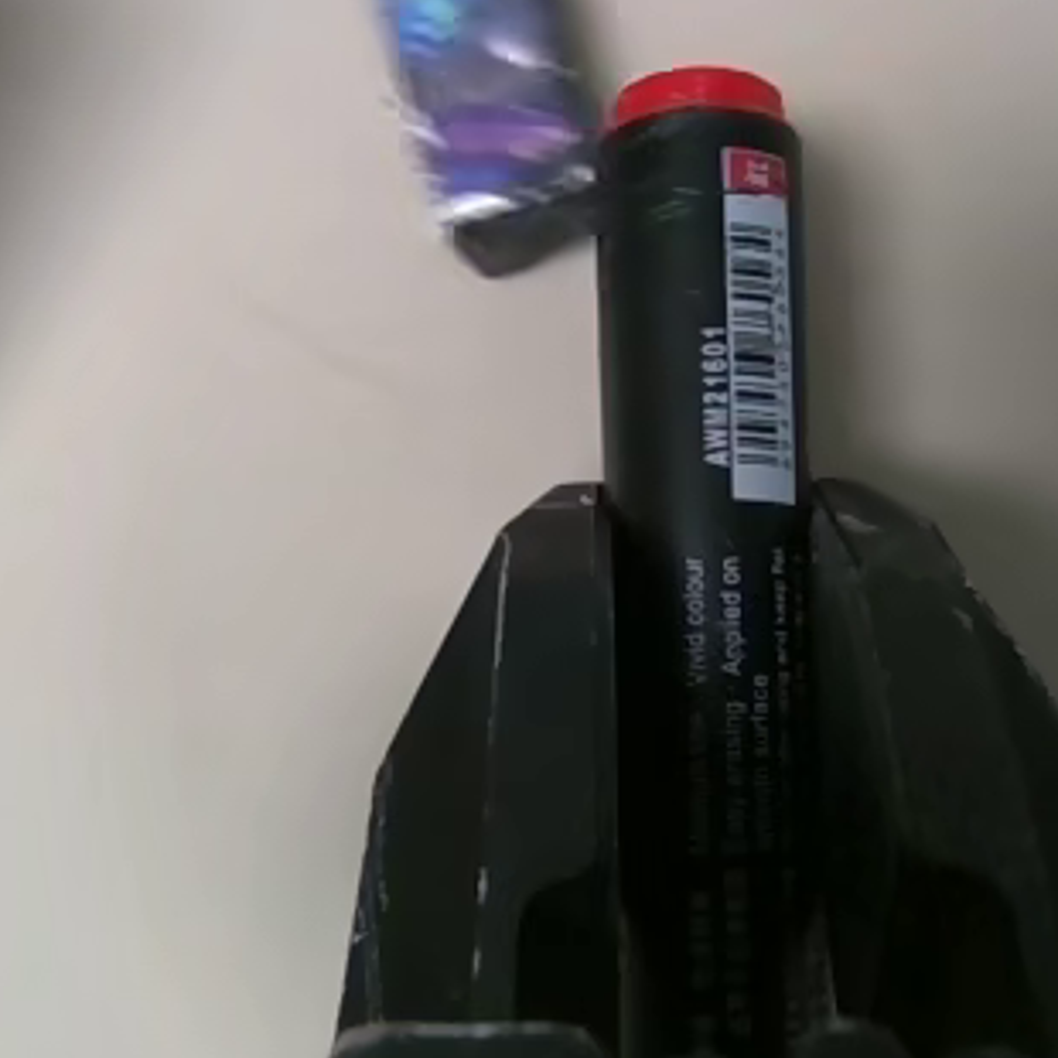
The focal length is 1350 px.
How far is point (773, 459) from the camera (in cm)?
11.6
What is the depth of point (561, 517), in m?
0.11
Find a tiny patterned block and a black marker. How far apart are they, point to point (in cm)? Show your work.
Tiny patterned block: at (465, 66), depth ≈ 13.5 cm
Black marker: at (708, 421), depth ≈ 11.5 cm
Offset in the image plane ≈ 4.3 cm
Depth offset = 13.5 − 11.5 = 2.0 cm
Total distance = √(offset in the image plane² + depth offset²) = √(4.3² + 2.0²) = 4.7 cm
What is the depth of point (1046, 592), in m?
0.13
